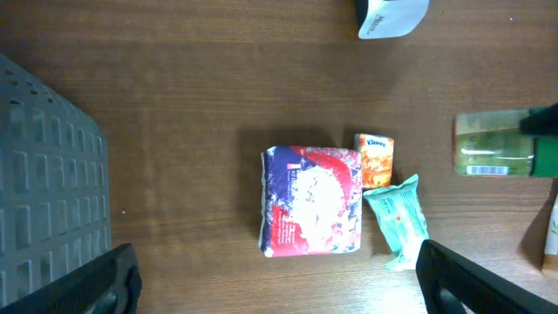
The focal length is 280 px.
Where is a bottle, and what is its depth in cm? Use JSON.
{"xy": [497, 149], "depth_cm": 24.8}
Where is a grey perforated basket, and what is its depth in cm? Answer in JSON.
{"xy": [55, 219], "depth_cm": 23.4}
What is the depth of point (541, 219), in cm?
45.0
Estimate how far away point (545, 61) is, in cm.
47.4
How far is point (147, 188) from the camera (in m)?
0.374
